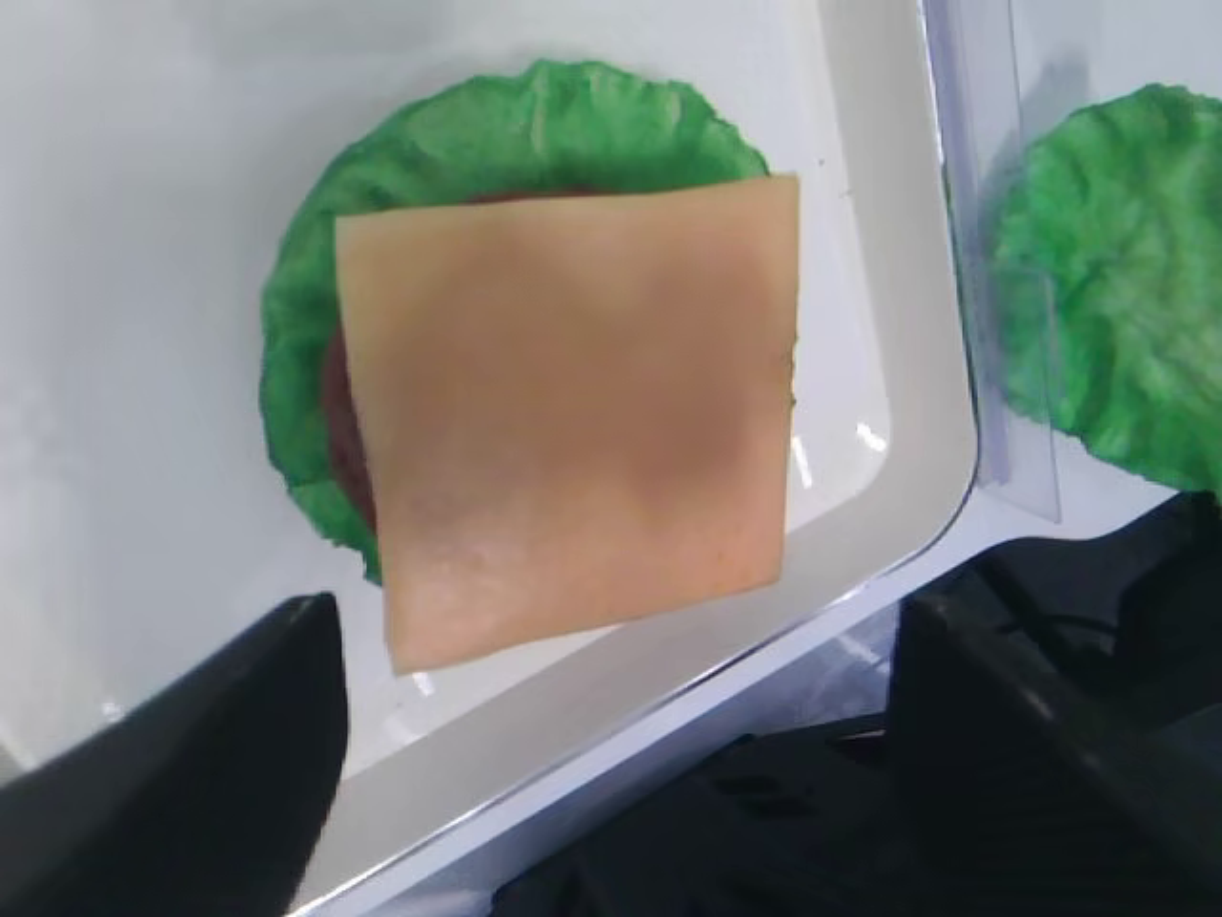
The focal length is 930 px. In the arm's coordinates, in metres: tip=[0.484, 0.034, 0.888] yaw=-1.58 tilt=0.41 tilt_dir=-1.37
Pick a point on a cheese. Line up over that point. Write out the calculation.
Cheese: at (569, 363)
Going straight down, the gripper lands at: (489, 483)
Offset right in the picture ≈ 0.016 m
Offset up in the picture ≈ 0.021 m
Picture right, in the arm's axes = (cos(yaw), sin(yaw)) = (cos(-1.58), sin(-1.58)) = (-0.009, -1.000)
Picture up, in the arm's axes = (-sin(yaw), cos(yaw)) = (1.000, -0.009)
Move = offset right * picture right + offset up * picture up = 0.016 * (-0.009, -1.000) + 0.021 * (1.000, -0.009) = (0.021, -0.016) m
Target = tip + move = (0.484, 0.034) + (0.021, -0.016) = (0.505, 0.018) m
Length of the move = sqrt(0.021^2 + (-0.016)^2) = 0.026 m
Lined up to begin with (within 0.02 m)? 0.026 >= 0.02, so no
